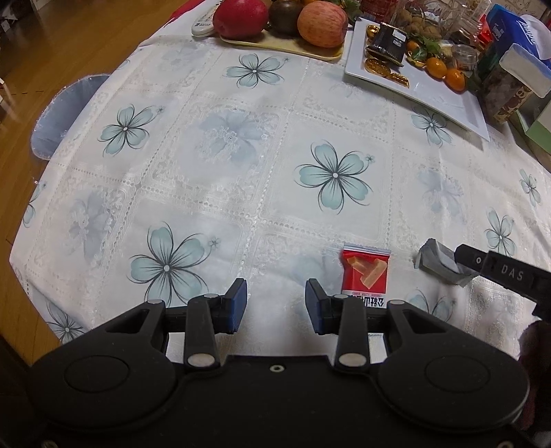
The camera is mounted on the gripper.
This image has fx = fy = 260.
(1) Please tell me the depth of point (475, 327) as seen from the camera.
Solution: 8.3in
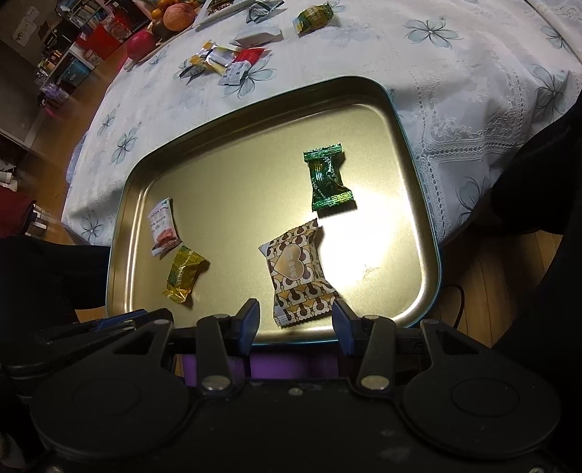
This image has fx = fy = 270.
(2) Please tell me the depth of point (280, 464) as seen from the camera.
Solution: 1.3in
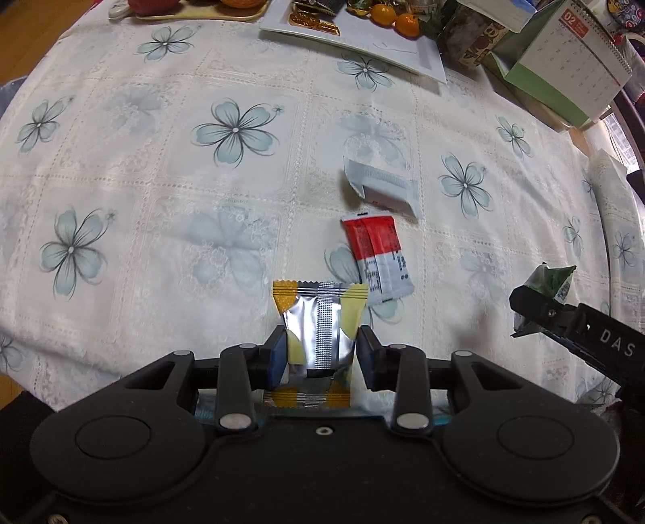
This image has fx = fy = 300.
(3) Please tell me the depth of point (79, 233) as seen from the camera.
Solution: 7.6in
